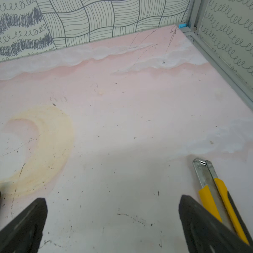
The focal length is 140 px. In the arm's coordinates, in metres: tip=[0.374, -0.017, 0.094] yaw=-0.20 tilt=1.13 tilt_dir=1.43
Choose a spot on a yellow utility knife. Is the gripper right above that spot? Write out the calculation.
Yellow utility knife: at (217, 192)
Spot straight below the gripper: (120, 219)
Error right in the picture ≈ 0.103 m
Error up in the picture ≈ 0.020 m
Picture right, in the arm's axes = (cos(yaw), sin(yaw)) = (cos(-0.20), sin(-0.20)) = (0.980, -0.199)
Picture up, in the arm's axes = (-sin(yaw), cos(yaw)) = (0.199, 0.980)
Move = error right × picture right + error up × picture up = 0.103 × (0.980, -0.199) + 0.020 × (0.199, 0.980) = (0.105, -0.001) m
Goal = tip + move = (0.374, -0.017) + (0.105, -0.001) = (0.479, -0.018) m
Length of the move = √(0.105² + (-0.001)²) = 0.105 m
Lined up (within 0.02 m)? 0.105 ≥ 0.02, so no
